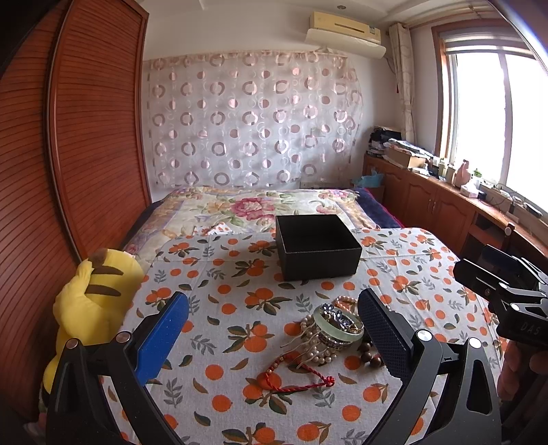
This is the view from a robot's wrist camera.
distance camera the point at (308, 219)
0.416 meters

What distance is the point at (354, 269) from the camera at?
0.334 meters

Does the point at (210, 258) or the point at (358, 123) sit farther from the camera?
The point at (358, 123)

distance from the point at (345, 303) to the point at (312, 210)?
0.984 meters

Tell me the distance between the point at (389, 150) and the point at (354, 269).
1.958 meters

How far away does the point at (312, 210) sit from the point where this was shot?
1.237 meters

